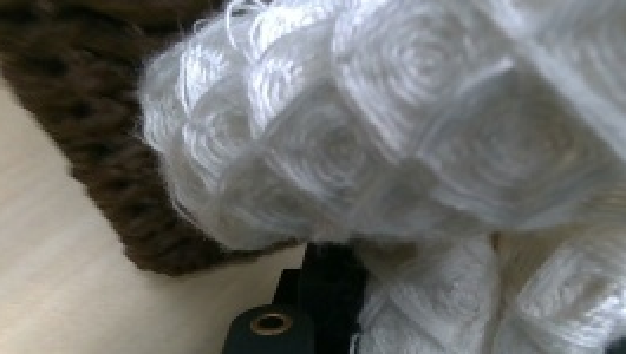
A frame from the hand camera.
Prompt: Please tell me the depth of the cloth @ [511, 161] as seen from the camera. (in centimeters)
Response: 5.0 centimeters.

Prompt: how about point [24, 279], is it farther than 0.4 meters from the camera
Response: No.

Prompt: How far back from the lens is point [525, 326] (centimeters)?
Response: 6.1 centimeters.

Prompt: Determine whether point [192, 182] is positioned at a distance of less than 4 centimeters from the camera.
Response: No.

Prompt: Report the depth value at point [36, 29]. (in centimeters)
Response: 7.8 centimeters.

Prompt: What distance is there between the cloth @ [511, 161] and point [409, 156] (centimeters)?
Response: 1.0 centimeters.

